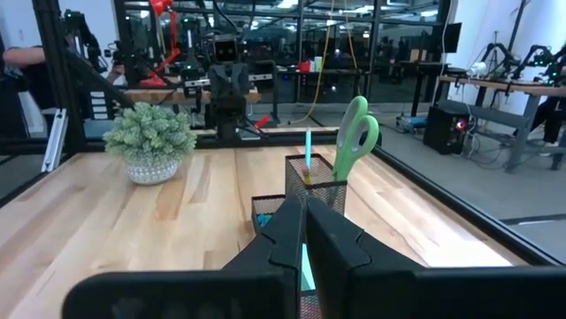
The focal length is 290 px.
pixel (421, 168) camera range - 2.83 meters
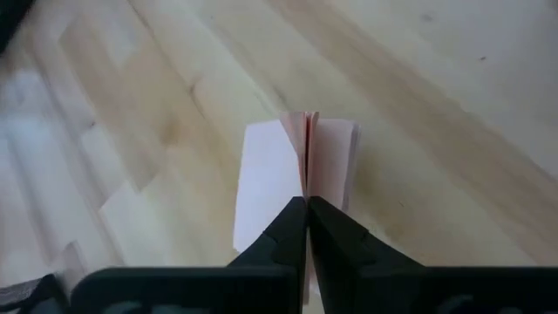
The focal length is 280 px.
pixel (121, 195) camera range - 0.25 meters
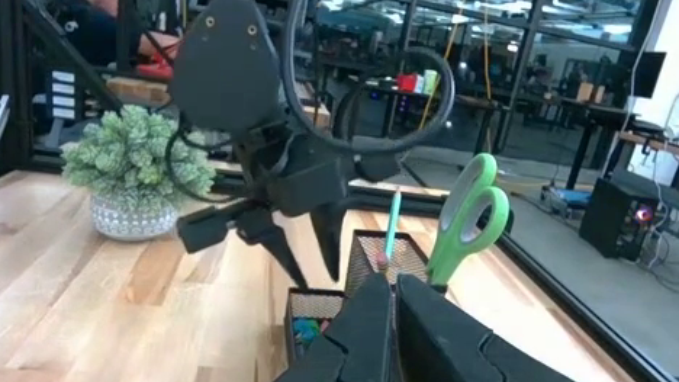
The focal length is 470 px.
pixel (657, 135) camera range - 3.39 meters
